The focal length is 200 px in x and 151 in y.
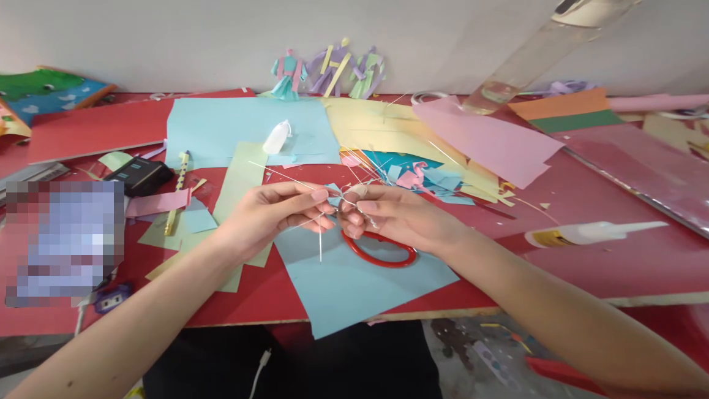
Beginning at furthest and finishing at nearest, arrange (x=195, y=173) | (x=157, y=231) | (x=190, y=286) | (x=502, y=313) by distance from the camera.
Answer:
1. (x=502, y=313)
2. (x=195, y=173)
3. (x=157, y=231)
4. (x=190, y=286)

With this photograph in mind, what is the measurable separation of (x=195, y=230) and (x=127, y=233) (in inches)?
3.53

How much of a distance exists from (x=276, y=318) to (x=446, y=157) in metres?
0.41

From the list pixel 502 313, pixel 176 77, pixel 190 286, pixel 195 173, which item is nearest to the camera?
pixel 190 286

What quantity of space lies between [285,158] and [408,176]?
0.20 meters

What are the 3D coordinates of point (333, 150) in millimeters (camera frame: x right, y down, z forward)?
(-36, -116, 352)

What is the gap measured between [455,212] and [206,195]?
36.6cm

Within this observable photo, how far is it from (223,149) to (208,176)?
72 millimetres

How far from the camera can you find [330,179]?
0.32 metres

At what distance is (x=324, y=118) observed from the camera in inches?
15.47

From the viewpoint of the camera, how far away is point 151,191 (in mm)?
208

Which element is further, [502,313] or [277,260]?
[502,313]

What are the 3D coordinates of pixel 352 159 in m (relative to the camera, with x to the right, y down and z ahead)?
(-0.004, -0.092, 0.353)

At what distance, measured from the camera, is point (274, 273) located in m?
0.22

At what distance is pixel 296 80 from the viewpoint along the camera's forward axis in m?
0.37

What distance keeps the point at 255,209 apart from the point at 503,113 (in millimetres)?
628

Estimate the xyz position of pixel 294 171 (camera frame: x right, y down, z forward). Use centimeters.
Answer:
(-9.5, -6.1, 30.7)

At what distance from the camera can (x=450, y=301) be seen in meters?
0.27

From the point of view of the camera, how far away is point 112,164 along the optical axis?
0.21 meters

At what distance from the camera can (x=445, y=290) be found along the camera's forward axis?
27.0 cm

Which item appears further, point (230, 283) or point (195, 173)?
point (195, 173)

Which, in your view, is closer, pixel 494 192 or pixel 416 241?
pixel 416 241

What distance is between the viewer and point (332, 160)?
33.7 cm
